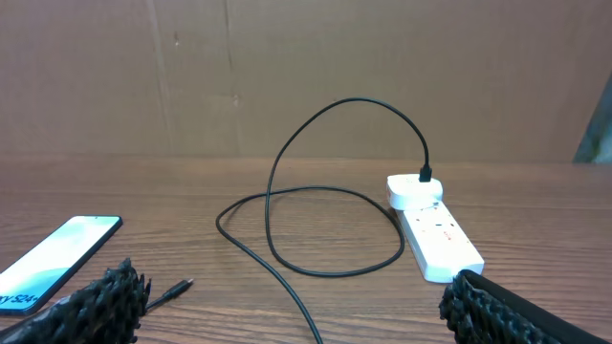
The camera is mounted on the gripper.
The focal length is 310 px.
Input: Determine the left-right offset of the phone from the fingertips. Answer in a sentence.
Output: The sideways correction needed to align the end effector with the phone is 29.2 cm left.
Input: Along the gripper's pointing direction, how far is the fingertip plane from the phone? Answer in a sentence.
Output: Measured along the approach axis, the fingertips are short of the phone by 18.4 cm.
